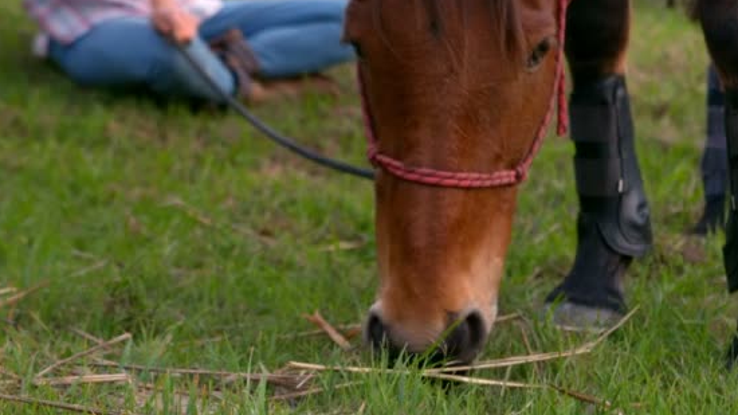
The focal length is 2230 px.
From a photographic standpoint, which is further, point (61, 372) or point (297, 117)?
point (297, 117)

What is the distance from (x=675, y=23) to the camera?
14157 millimetres

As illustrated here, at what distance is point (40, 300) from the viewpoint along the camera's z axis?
6.67 m

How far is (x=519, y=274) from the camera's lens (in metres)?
7.05

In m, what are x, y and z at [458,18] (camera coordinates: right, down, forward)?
(0.17, -0.37, 4.36)

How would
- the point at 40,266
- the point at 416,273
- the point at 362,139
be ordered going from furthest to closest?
the point at 362,139, the point at 40,266, the point at 416,273

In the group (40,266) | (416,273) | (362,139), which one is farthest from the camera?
(362,139)

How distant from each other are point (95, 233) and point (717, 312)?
310cm

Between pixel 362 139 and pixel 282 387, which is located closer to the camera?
pixel 282 387

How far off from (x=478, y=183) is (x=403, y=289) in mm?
270

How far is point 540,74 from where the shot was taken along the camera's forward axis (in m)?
4.67

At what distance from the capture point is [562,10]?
4.77 metres

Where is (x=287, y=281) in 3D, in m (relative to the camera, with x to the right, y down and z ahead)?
(-0.25, 0.23, 6.97)

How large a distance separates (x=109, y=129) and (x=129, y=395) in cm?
626

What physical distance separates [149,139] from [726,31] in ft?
19.4

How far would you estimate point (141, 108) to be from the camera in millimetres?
11376

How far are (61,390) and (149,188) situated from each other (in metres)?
4.64

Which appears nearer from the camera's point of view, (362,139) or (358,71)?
(358,71)

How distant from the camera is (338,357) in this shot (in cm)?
530

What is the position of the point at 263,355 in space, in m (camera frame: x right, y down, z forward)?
(-0.27, 0.37, 5.63)

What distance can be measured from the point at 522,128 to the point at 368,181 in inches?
194

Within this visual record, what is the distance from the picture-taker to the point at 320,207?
8931 mm

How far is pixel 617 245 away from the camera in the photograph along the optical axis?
20.7 feet
